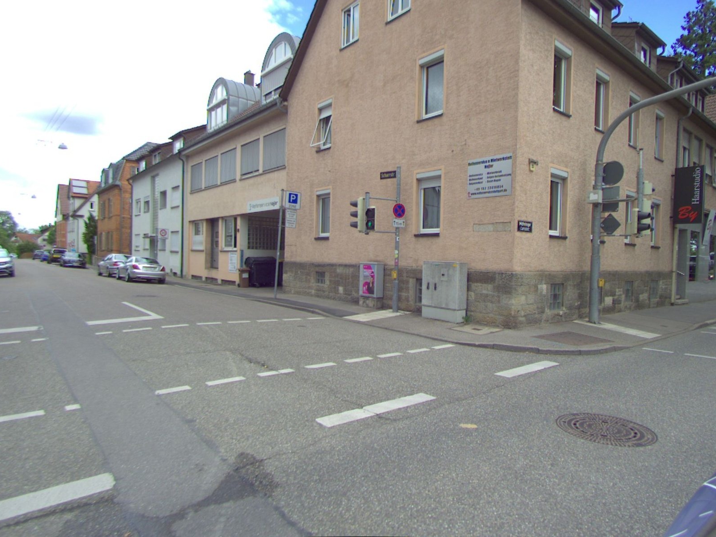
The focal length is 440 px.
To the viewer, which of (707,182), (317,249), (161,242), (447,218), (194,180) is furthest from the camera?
(161,242)

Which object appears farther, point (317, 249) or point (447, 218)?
point (317, 249)

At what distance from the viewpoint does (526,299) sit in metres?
10.0

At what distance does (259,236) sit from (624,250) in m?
15.7

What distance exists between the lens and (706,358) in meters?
7.73

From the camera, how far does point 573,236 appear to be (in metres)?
11.5

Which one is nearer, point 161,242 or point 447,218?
point 447,218

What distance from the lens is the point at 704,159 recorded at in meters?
18.8

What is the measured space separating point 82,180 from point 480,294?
240 ft

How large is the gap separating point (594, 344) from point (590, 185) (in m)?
5.53

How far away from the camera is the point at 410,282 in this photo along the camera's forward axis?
40.1 feet

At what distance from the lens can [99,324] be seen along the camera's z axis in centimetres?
909

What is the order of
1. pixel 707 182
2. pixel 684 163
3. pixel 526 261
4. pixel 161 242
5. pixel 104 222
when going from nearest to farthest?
1. pixel 526 261
2. pixel 684 163
3. pixel 707 182
4. pixel 161 242
5. pixel 104 222

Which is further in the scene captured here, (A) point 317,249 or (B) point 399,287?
(A) point 317,249

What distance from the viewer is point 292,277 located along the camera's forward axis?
17.0m

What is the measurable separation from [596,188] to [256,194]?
547 inches

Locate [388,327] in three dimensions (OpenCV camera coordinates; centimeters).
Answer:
(69, 129, 1004)

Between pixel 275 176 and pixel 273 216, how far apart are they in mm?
4105

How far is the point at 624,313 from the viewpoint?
13110 mm

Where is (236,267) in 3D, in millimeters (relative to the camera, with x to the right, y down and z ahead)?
(-5992, -47, 21927)

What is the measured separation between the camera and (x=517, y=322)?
32.4ft

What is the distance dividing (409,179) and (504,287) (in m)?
4.04

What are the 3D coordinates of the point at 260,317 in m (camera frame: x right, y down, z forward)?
(-2.34, 1.14, 10.71)
